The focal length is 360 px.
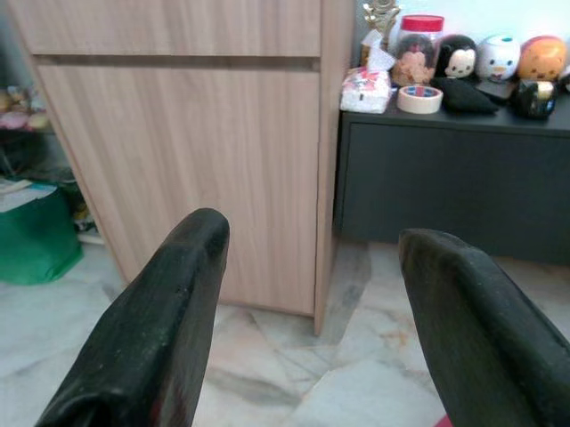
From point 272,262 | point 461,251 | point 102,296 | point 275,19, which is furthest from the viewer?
point 102,296

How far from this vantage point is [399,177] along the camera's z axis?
0.830 m

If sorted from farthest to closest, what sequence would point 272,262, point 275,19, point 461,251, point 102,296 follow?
1. point 102,296
2. point 272,262
3. point 275,19
4. point 461,251

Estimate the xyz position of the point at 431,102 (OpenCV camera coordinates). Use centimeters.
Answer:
(30.7, -23.7, 76.9)

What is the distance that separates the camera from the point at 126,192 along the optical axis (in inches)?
32.33

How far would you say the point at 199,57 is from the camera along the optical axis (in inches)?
23.47

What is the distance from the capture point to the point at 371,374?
2.888ft

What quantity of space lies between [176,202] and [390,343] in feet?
2.146

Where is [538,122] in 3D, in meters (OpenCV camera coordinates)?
(0.519, -0.188, 0.740)

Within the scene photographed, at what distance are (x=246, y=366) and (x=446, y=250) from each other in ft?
2.994

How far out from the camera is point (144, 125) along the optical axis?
701 millimetres

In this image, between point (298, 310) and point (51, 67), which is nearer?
point (51, 67)

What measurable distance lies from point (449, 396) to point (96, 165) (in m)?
0.863

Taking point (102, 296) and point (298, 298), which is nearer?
point (298, 298)

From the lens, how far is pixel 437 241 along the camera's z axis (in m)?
0.086

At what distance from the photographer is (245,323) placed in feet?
3.296

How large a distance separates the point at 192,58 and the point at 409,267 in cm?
60.2

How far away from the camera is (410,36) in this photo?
0.858 m

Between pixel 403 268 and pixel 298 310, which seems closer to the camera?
pixel 403 268

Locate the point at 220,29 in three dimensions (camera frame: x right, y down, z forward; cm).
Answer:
(-10.6, -28.7, 55.9)

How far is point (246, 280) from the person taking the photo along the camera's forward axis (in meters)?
0.906

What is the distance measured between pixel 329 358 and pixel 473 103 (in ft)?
2.278

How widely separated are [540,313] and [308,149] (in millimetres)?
605
